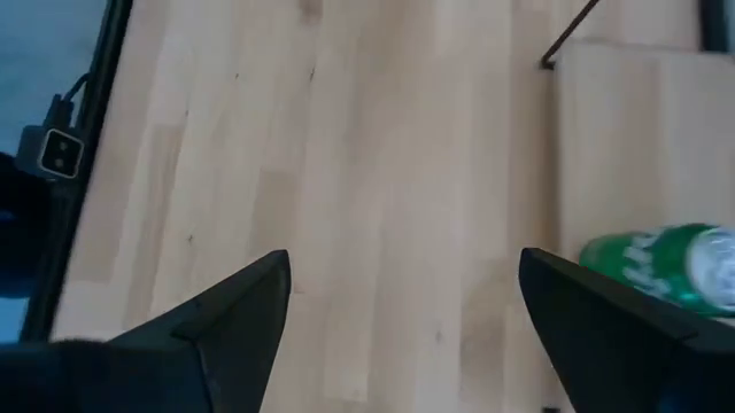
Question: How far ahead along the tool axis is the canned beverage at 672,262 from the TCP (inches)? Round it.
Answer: 5 in

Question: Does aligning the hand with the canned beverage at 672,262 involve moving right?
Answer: Yes

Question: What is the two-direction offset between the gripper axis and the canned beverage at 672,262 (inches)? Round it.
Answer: 8 in to the right, 3 in down

